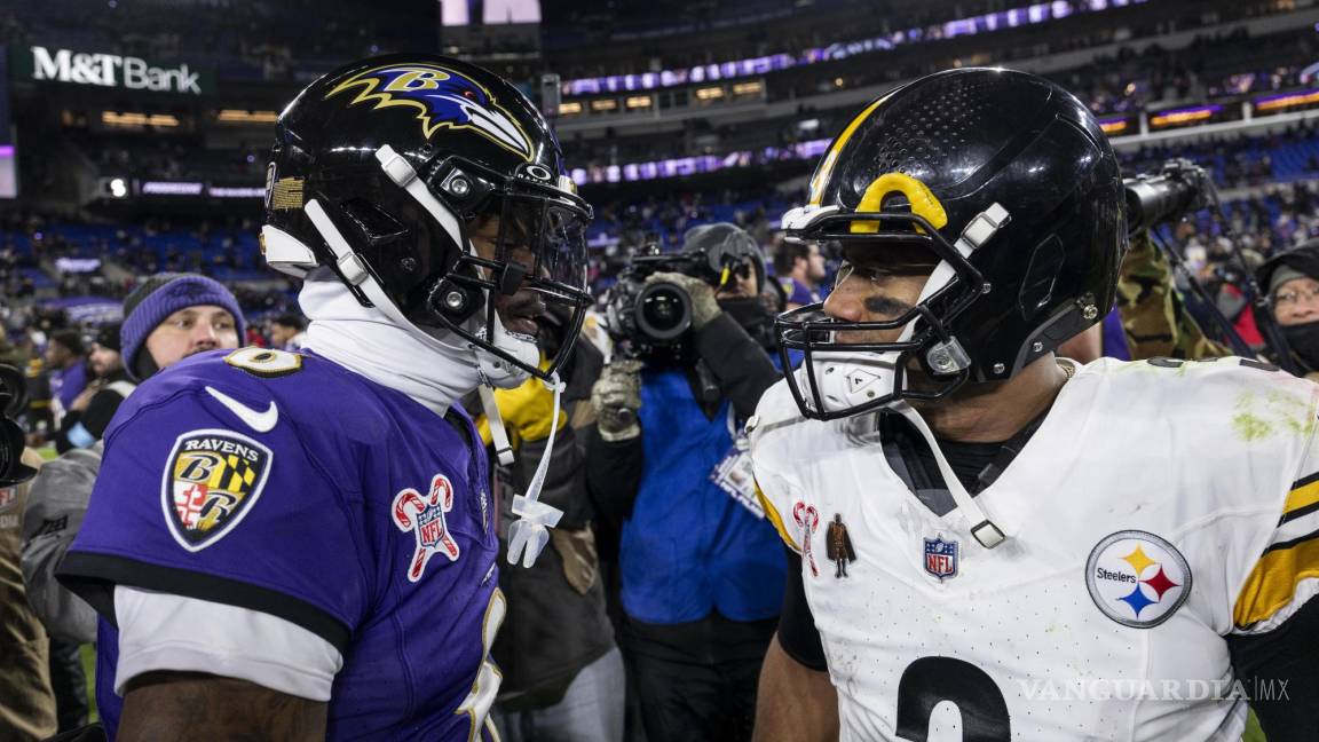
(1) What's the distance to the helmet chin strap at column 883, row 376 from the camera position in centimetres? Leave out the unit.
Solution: 81.9
